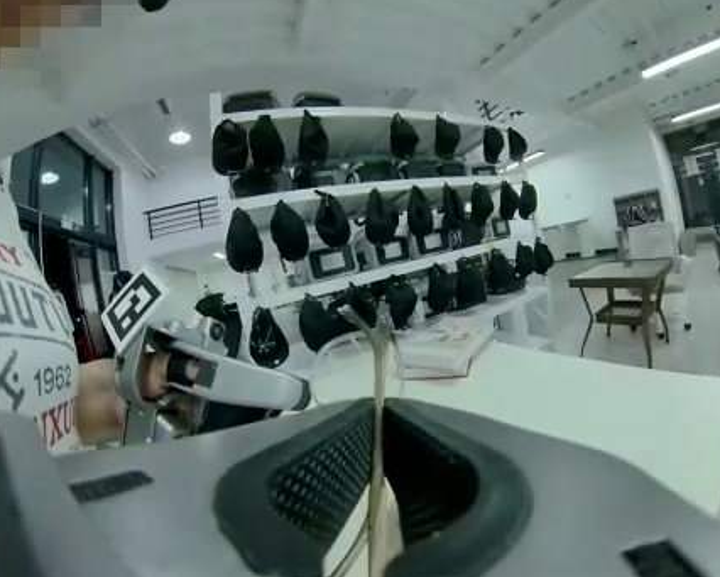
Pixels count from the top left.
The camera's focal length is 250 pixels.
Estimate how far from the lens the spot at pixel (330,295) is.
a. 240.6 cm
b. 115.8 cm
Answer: b
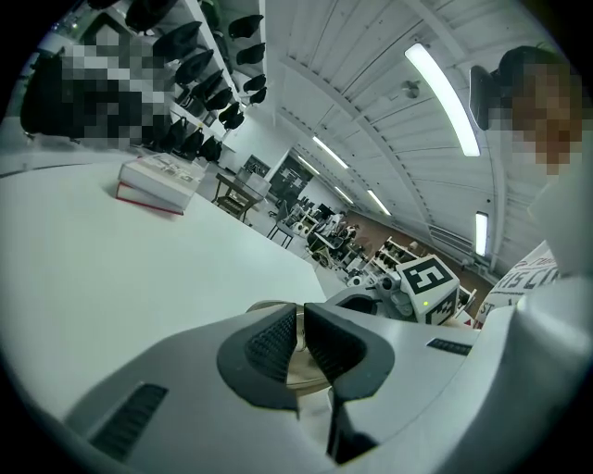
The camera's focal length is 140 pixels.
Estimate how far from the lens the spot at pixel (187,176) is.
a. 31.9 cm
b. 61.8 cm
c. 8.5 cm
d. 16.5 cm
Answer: a
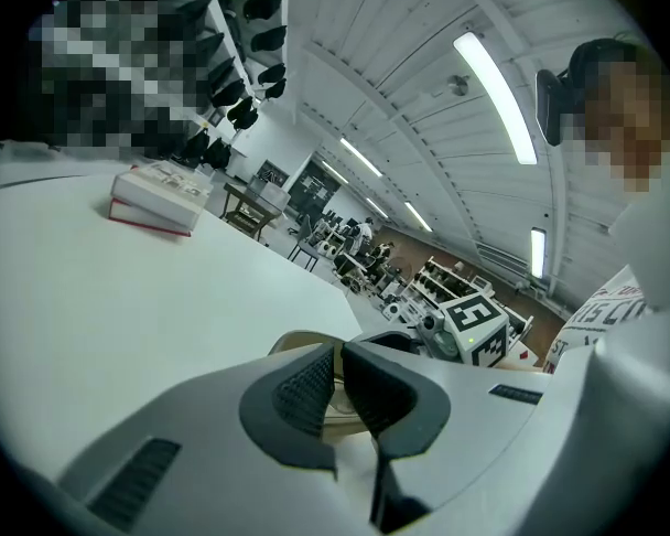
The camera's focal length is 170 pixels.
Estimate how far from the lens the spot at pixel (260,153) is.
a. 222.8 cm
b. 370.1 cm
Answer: b
